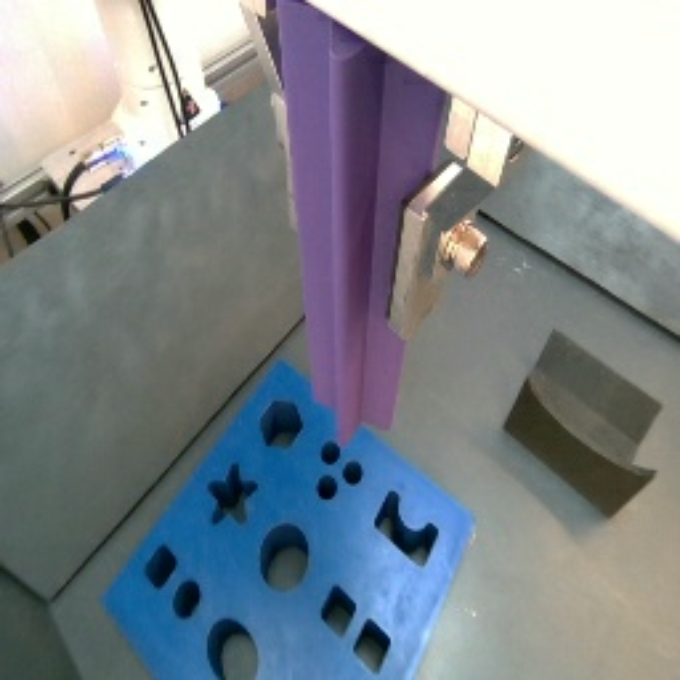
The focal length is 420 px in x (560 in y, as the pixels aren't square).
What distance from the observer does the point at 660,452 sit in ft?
1.463

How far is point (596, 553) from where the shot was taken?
1.308 feet

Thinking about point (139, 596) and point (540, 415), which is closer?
point (139, 596)

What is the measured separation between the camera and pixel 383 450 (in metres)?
0.398

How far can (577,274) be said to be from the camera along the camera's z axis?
565 millimetres

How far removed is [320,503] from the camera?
37.5 centimetres

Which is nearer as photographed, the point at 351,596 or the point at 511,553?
the point at 351,596

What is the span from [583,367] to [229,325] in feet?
1.321

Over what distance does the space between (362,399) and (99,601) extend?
1.097 feet

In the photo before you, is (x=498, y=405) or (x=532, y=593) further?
(x=498, y=405)

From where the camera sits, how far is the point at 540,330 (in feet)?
1.725

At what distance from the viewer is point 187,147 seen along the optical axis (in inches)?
17.74

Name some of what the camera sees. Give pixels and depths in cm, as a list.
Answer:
- board (293,519): 36.9 cm

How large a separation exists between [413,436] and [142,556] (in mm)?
280

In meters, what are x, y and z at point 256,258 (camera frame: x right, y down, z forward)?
(-0.090, -0.075, 0.496)

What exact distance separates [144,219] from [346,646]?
0.357 m

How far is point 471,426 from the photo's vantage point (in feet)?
1.524

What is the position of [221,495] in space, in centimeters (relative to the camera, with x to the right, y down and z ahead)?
(-10.7, 11.1, 40.2)
